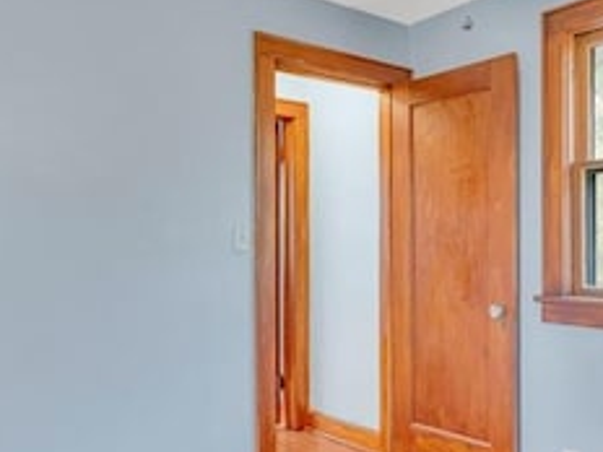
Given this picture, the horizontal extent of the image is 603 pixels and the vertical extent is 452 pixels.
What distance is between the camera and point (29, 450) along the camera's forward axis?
2.56 m

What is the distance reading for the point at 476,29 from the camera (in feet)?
11.1

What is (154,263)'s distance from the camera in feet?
9.51

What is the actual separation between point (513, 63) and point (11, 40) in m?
2.10

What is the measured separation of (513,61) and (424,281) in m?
1.19

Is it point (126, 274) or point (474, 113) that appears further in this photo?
point (474, 113)

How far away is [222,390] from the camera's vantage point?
3064 millimetres

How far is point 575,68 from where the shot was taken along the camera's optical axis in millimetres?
2984

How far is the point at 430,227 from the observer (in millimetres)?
3568

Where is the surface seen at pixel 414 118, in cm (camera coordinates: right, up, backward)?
(62, 57, -368)

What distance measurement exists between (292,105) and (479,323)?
210 centimetres

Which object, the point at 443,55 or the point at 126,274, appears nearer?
the point at 126,274

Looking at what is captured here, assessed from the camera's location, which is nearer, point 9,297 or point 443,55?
point 9,297

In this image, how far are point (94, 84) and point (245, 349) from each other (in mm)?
1298

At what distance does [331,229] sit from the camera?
14.6ft

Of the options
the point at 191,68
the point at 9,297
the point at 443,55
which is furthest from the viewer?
the point at 443,55

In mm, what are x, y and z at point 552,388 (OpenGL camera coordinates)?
(1124, -727, -2973)

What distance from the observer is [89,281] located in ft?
8.96

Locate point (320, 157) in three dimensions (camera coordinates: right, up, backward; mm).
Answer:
(144, 441, -4529)

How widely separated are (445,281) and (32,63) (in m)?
2.11

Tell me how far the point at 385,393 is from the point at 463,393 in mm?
603

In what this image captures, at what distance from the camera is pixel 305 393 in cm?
463

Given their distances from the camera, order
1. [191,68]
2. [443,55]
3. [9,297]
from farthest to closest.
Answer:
[443,55]
[191,68]
[9,297]
